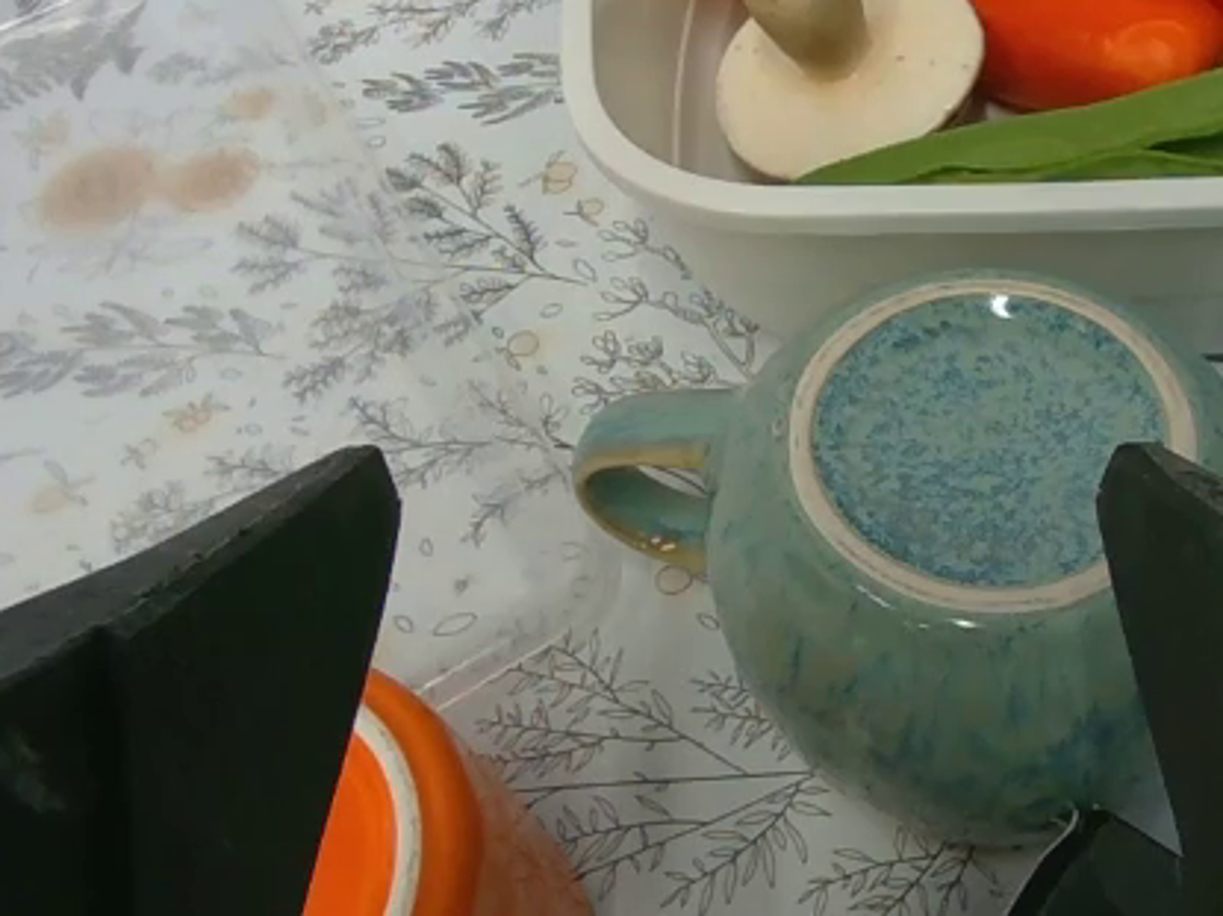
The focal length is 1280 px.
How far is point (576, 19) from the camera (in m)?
0.33
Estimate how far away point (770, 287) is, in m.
0.31
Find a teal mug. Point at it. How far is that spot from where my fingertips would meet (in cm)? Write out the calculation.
Where the fingertips would meet: pixel (744, 475), depth: about 14.9 cm
Teal mug: pixel (965, 481), depth: about 22.2 cm
Ahead = object depth - fingertip depth = 22.2 - 14.9 = 7.3 cm
Right of the fingertips: about 3.8 cm
Down from the fingertips: about 1.0 cm
Straight-line distance = sqrt(ahead^2 + right^2 + down^2) = sqrt(7.3^2 + 3.8^2 + 1.0^2) = 8.3 cm
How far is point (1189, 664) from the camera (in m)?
0.12
